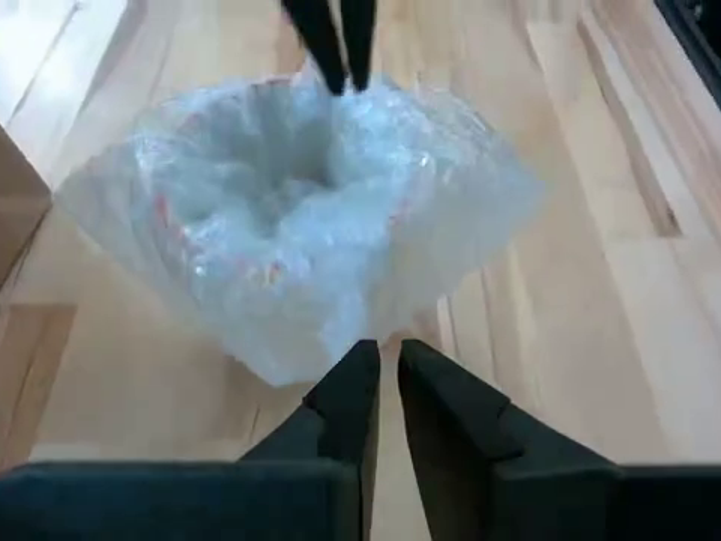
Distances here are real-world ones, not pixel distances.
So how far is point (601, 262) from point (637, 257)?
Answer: 2.0 cm.
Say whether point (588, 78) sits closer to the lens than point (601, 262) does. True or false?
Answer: False.
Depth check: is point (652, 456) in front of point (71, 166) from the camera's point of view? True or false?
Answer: True.
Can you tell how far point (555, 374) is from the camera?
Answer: 22.3 cm.
